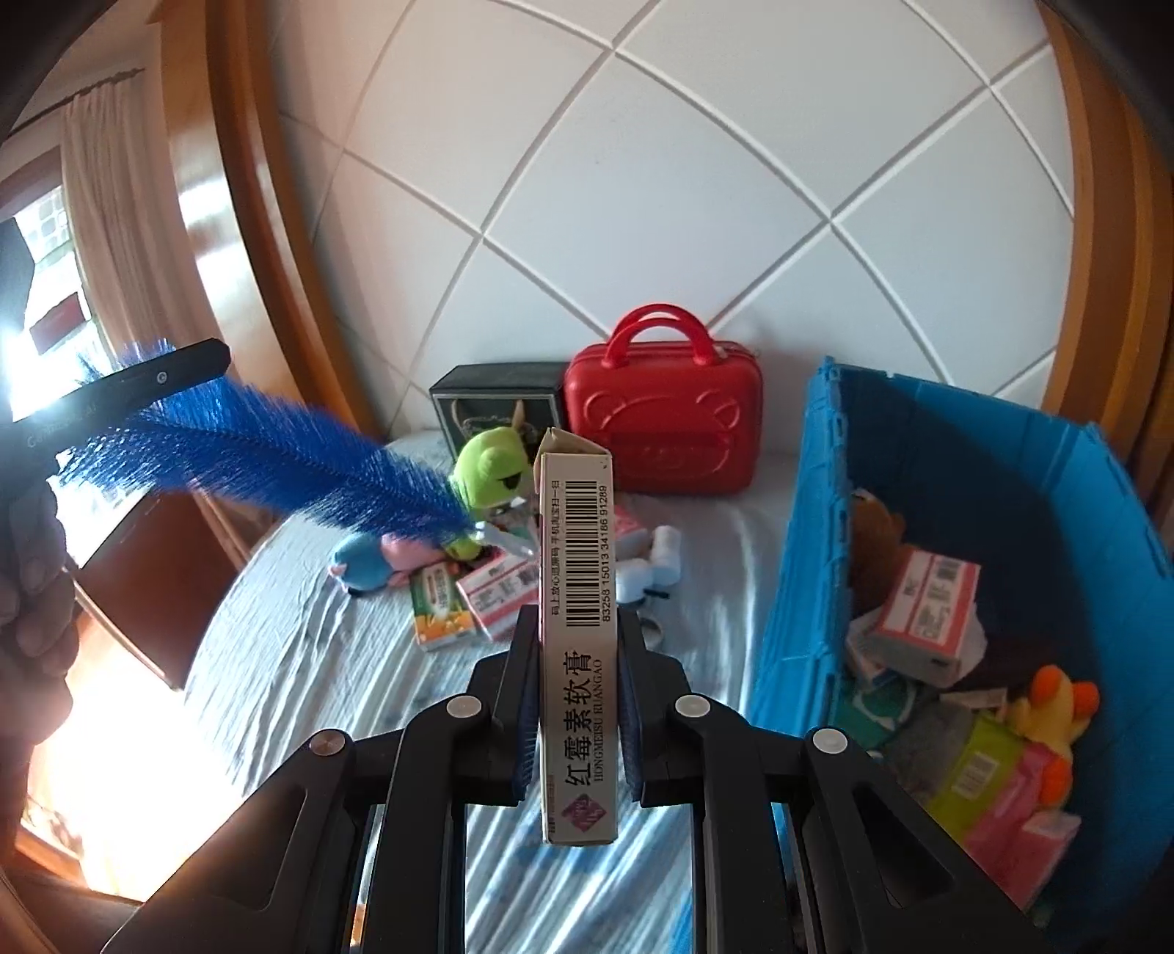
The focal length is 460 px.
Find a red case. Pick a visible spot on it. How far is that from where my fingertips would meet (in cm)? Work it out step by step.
Where the fingertips would meet: at (589, 627), depth ≈ 12.9 cm
Red case: at (665, 434), depth ≈ 67.0 cm
Forward = object depth - fingertip depth = 67.0 - 12.9 = 54.1 cm
Right of the fingertips ≈ 11.8 cm
Down from the fingertips ≈ -13.8 cm
Straight-line distance = sqrt(forward^2 + right^2 + down^2) = sqrt(54.1^2 + 11.8^2 + (-13.8)^2) = 57.1 cm
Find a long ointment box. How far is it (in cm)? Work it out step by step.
Position in the image: (577, 588)
Opposite edges: (539, 639), (616, 638)
Size in the image = sqrt((616 - 539)^2 + (639 - 638)^2) = 77 px
Actual size ≈ 1.8 cm
Depth = focal length * actual size / size in the image = 460 * 1.8 / 77 = 10.8 cm
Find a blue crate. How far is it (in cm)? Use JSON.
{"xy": [808, 588], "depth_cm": 24.8}
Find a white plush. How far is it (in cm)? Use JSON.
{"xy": [646, 566], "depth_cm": 58.5}
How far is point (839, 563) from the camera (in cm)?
23.2
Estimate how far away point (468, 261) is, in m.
0.76
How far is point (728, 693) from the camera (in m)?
0.48
